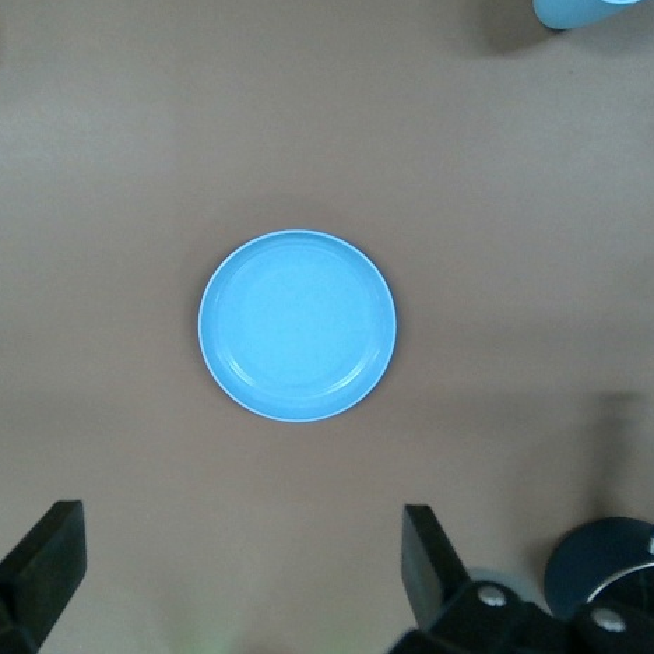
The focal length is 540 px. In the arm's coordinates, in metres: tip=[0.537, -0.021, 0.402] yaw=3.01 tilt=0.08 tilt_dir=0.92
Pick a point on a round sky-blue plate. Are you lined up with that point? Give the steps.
Round sky-blue plate: pixel (295, 327)
Where the gripper would land: (286, 305)
Gap right in the image: about 0.009 m
Gap up in the image: about -0.024 m
Image right, in the arm's axes = (cos(yaw), sin(yaw)) = (cos(3.01), sin(3.01)) = (-0.991, 0.131)
Image up, in the arm's axes = (-sin(yaw), cos(yaw)) = (-0.131, -0.991)
Move = gap right * image right + gap up * image up = 0.009 * (-0.991, 0.131) + (-0.024) * (-0.131, -0.991) = (-0.006, 0.025) m
Goal = tip + move = (0.537, -0.021) + (-0.006, 0.025) = (0.531, 0.004) m
Length of the move = sqrt((-0.006)^2 + 0.025^2) = 0.026 m
Lined up (within 0.02 m)? 0.026 >= 0.02, so no
